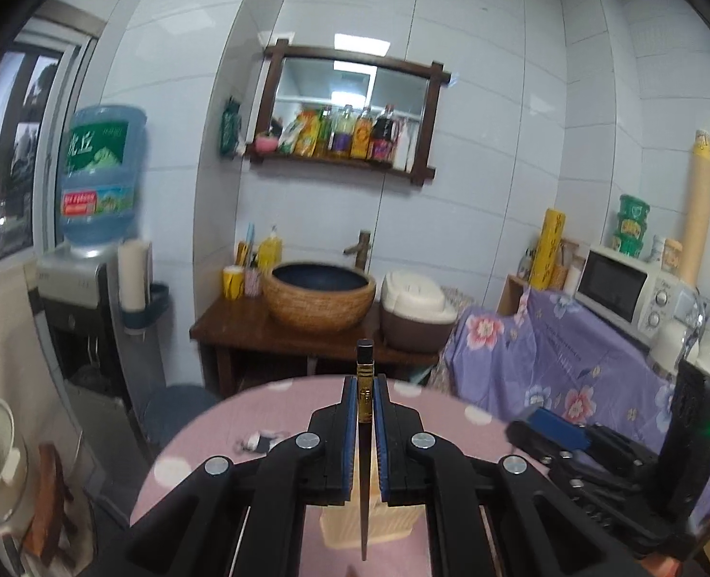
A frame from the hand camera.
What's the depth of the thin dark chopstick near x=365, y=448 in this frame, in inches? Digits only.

4.4

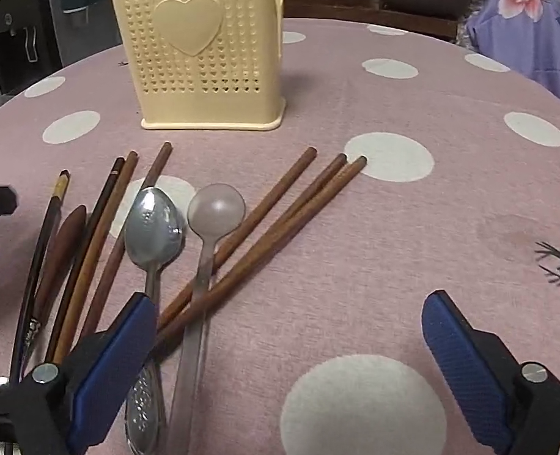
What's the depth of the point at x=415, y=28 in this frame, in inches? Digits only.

26.9

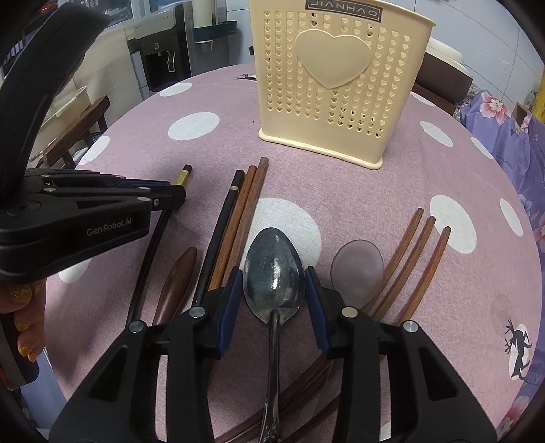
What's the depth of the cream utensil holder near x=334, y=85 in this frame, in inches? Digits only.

5.3

